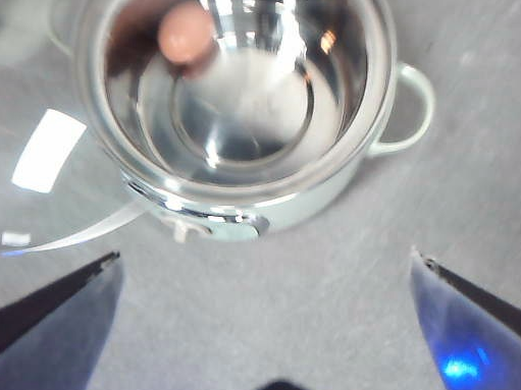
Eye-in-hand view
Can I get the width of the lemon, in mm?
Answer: Not in frame.
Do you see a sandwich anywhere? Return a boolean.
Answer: False
